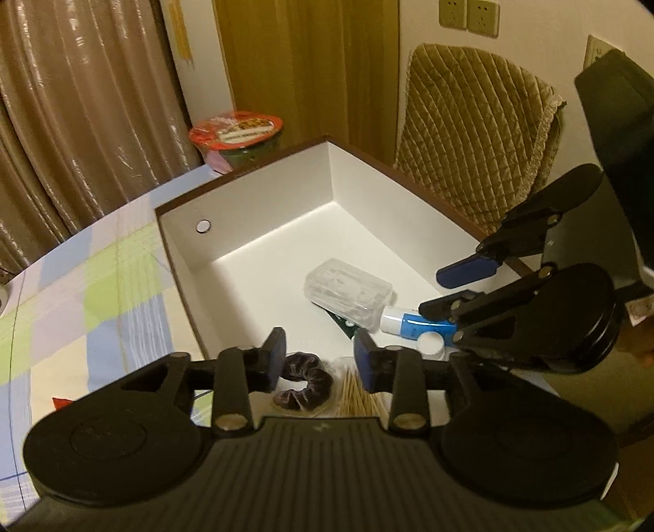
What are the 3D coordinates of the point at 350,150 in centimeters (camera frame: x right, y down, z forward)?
(3.6, -13.6, 36.2)

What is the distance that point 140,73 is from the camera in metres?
0.951

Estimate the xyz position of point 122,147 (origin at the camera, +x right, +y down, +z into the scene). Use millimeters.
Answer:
(-929, -524, 1132)

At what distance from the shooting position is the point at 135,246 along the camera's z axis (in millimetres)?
444

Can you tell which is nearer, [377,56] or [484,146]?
[484,146]

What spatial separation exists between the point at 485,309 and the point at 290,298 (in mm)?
249

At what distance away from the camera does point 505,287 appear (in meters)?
0.130

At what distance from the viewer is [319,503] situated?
38mm

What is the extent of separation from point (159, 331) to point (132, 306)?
71mm

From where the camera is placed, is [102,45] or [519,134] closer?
[519,134]

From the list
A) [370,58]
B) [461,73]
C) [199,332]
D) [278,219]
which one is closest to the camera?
[199,332]

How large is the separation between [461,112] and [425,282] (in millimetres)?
490

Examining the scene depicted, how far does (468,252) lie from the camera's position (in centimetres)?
26.4

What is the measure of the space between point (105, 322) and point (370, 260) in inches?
14.94

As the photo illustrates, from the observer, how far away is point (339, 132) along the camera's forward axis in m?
0.784

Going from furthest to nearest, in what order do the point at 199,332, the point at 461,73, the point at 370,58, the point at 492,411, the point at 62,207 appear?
the point at 62,207, the point at 370,58, the point at 461,73, the point at 199,332, the point at 492,411

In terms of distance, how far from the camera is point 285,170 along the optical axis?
1.245ft

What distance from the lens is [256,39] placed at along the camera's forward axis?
0.502m

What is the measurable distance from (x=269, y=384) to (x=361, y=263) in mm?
292

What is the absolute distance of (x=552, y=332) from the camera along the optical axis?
89mm

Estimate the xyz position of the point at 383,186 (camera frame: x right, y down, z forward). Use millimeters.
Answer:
(71, -84, 336)

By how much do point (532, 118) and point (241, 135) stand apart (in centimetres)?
54.2
